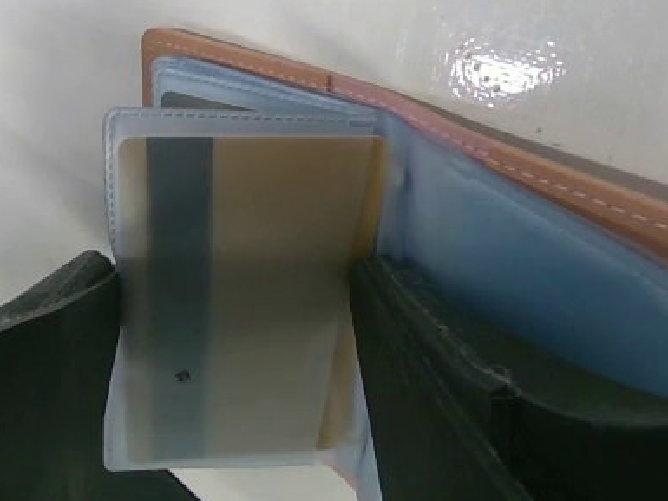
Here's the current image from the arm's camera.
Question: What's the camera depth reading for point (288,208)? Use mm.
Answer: Estimated at 136 millimetres.

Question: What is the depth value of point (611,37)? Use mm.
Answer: Depth: 110 millimetres.

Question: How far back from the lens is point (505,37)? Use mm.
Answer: Maybe 120 millimetres.

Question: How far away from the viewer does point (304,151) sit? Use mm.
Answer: The camera is 131 millimetres from point (304,151).

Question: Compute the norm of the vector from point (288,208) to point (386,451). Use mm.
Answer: Close to 48 millimetres.

